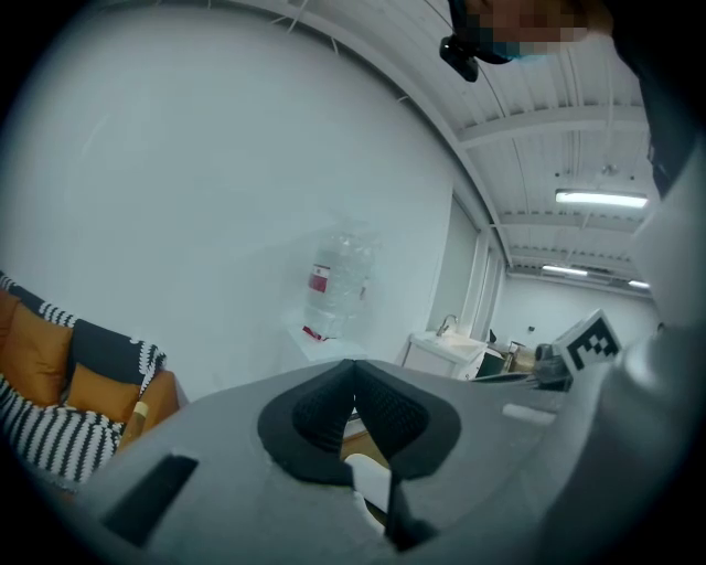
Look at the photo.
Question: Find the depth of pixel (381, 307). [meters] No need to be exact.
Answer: 1.1m from the camera.

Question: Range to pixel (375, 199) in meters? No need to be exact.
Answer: I'd estimate 1.0m.

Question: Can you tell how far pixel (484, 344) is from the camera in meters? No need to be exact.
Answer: Somewhere near 1.6m.

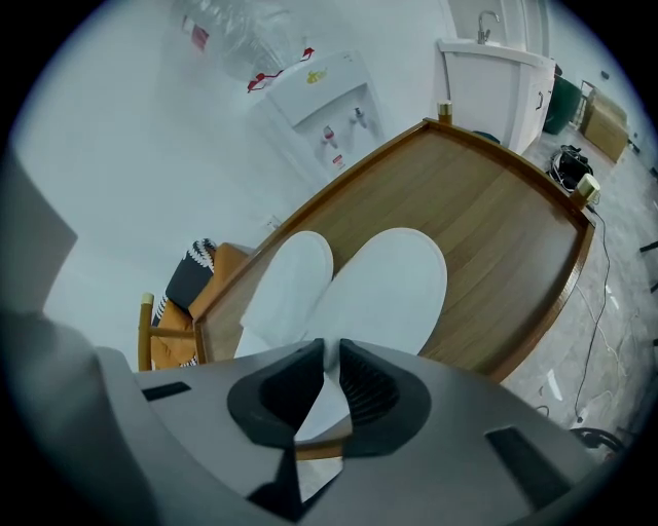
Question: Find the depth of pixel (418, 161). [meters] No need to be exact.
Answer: 0.2m from the camera.

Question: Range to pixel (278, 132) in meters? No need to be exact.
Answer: I'd estimate 0.3m.

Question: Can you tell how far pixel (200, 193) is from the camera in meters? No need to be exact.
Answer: Somewhere near 0.5m.

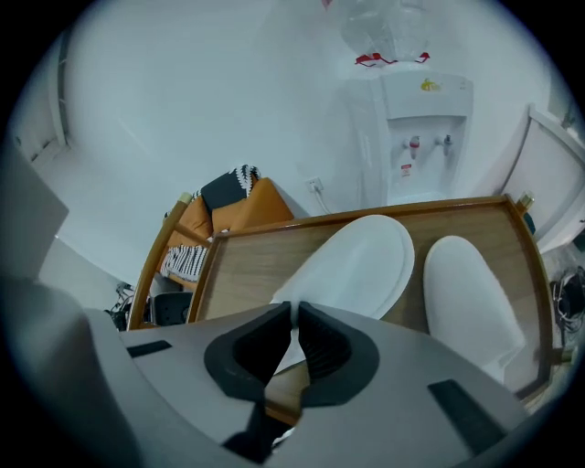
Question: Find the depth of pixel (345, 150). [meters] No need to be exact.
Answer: 0.6m from the camera.

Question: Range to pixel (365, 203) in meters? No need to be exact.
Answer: I'd estimate 0.8m.

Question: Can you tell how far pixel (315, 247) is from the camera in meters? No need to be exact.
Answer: Somewhere near 0.2m.

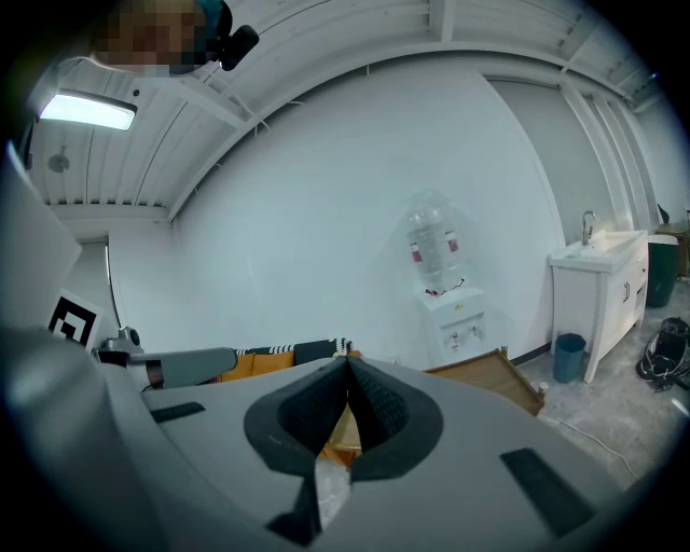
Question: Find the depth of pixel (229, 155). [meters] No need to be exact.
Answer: 1.4m from the camera.

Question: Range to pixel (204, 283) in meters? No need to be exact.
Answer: I'd estimate 1.7m.

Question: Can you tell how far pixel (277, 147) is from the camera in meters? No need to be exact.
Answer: Somewhere near 1.2m.

